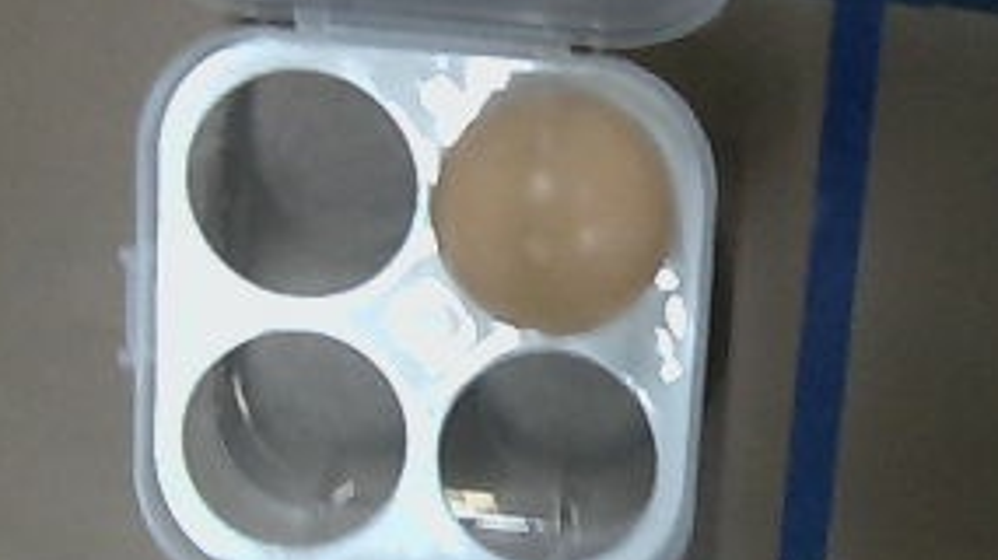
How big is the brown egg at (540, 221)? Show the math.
True span ≈ 3.9 cm
Endpoints: (470, 292), (639, 123)
Span in the image = √((639 - 470)² + (292 - 123)²) = 239 px
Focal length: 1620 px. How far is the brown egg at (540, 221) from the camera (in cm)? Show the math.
Distance = focal length × true span / span in the image = 1620 × 3.9 / 239 = 26.4 cm
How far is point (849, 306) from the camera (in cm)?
32.3
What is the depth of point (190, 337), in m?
0.293
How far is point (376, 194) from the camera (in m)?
0.309
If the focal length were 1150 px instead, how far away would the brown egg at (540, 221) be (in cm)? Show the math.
Distance = focal length × true span / span in the image = 1150 × 3.9 / 239 = 18.8 cm
